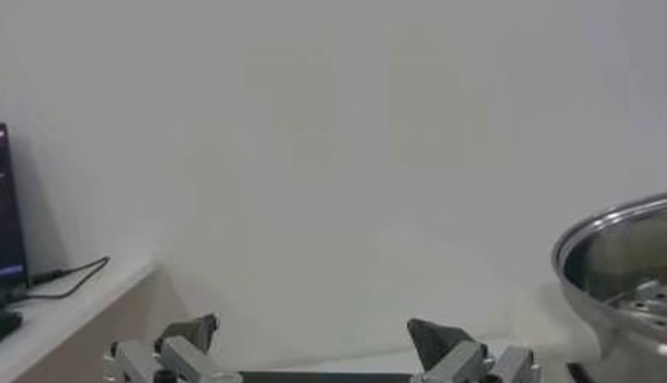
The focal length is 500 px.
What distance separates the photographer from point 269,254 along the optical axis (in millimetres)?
722

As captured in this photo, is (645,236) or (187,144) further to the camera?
(187,144)

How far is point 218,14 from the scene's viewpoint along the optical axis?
0.68m

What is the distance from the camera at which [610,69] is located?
62.9cm

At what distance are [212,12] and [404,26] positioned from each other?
264 millimetres

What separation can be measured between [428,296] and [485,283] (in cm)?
7.9

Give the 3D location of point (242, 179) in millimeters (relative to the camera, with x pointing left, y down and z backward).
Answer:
(133, -17, -712)

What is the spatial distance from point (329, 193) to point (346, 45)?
0.655 ft

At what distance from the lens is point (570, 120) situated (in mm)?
644

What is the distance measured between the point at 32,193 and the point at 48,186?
0.03 m

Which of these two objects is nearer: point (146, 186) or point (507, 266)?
point (507, 266)

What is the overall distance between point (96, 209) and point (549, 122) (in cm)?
66.2

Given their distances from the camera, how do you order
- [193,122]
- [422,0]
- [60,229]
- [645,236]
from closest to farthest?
[645,236] < [422,0] < [193,122] < [60,229]

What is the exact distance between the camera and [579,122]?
0.64 metres

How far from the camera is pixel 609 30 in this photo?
623mm

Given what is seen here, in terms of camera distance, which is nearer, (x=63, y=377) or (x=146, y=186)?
(x=146, y=186)

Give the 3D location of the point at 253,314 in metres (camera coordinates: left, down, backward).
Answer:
(0.123, 0.187, -0.739)

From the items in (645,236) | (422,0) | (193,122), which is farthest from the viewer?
(193,122)

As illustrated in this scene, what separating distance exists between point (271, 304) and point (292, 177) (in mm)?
193

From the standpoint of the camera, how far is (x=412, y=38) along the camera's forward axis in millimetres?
654

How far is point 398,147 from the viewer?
67.7cm

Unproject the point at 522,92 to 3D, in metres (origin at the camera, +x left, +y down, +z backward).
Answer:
(-0.236, -0.125, -0.646)

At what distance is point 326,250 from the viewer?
27.93 inches
